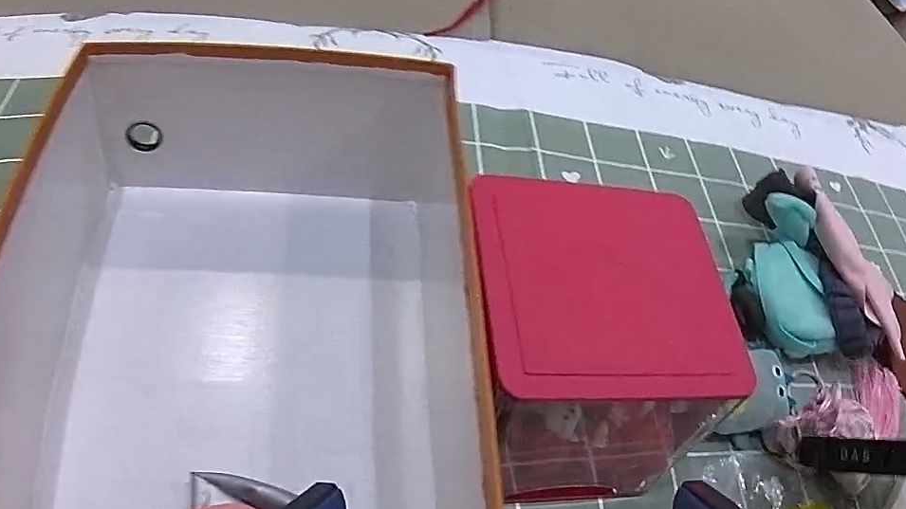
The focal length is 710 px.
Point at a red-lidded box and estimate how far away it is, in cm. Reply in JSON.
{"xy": [619, 358], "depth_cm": 28.6}
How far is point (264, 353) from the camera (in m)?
0.373
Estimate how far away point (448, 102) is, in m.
0.366
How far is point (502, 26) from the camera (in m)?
0.660
